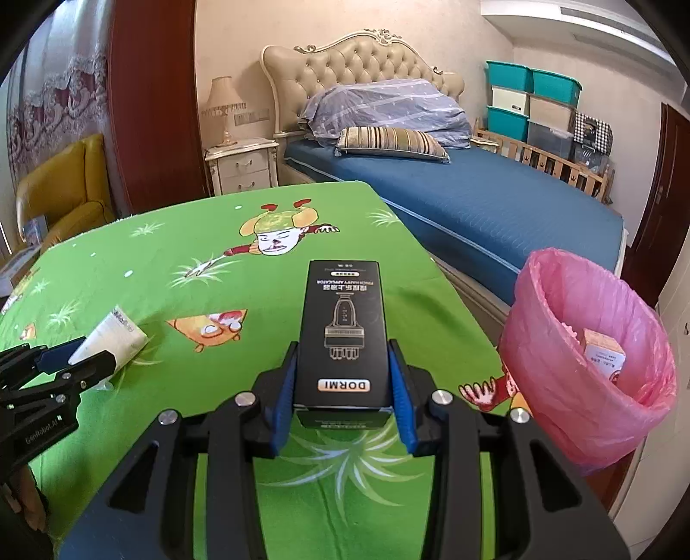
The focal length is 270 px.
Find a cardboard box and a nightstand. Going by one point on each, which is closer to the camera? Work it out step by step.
Cardboard box: at (341, 386), depth ≈ 9.8 cm
Nightstand: at (243, 166), depth ≈ 144.0 cm
Comparison: 9.8 < 144.0
Answer: cardboard box
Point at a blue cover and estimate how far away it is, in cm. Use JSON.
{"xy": [480, 210], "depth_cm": 70.0}
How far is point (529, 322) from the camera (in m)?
0.176
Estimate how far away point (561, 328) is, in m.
0.142
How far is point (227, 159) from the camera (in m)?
1.363
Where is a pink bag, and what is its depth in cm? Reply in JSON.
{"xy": [561, 282], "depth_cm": 25.2}
